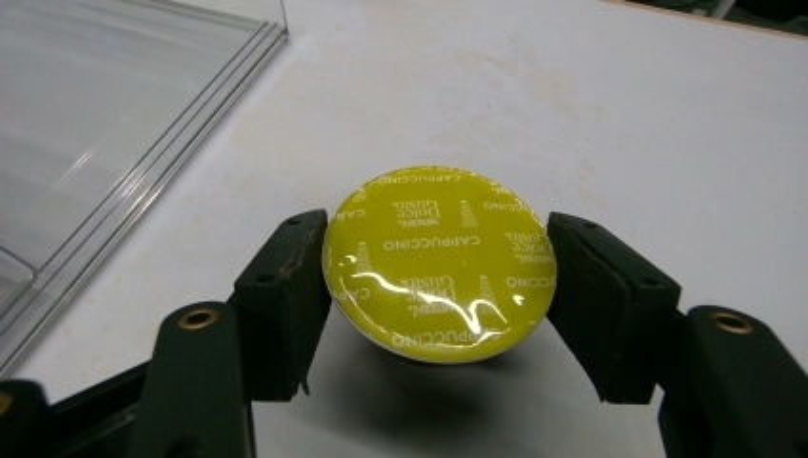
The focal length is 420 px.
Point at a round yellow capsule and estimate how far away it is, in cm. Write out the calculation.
Location: (439, 260)
Edges: (324, 265), (555, 265)
Size in pixels = 555 − 324 = 231 px
Actual size ≈ 4.8 cm
Depth = focal length × actual size ÷ size in pixels = 420 × 4.8 ÷ 231 = 8.7 cm
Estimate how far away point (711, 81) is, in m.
0.202
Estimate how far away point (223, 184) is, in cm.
15.1
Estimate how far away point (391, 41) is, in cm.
20.5
